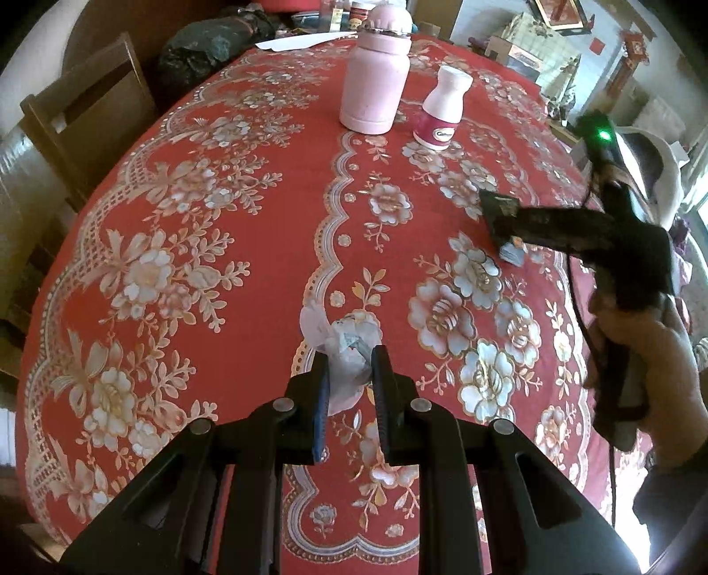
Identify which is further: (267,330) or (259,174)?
(259,174)

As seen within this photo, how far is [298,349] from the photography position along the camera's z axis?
6.64 inches

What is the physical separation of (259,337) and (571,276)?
1.081 feet

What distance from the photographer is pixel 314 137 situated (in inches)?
10.75

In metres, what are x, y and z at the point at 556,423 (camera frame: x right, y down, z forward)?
(0.178, 0.117, 0.163)

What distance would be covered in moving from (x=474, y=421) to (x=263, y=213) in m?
0.227

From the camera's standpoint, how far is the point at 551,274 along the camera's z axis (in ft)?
0.777

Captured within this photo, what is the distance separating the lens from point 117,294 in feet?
0.526

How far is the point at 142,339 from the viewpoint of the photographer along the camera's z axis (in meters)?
0.151

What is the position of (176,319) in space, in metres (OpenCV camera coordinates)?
(-0.122, 0.021, 0.163)

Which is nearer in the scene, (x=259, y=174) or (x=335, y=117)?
(x=259, y=174)

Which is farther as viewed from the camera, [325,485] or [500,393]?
[500,393]

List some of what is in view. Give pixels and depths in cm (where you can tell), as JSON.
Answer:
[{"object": "wooden chair", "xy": [83, 114]}, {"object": "red flowered tablecloth", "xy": [199, 229], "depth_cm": 19.8}, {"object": "crumpled white tissue", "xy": [343, 350], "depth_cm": 11.8}]

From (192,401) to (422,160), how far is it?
1.047 ft

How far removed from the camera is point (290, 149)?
258 mm

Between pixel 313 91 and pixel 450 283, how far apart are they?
35.5 centimetres

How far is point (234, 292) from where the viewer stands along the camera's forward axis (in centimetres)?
17.9

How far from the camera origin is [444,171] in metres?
0.279
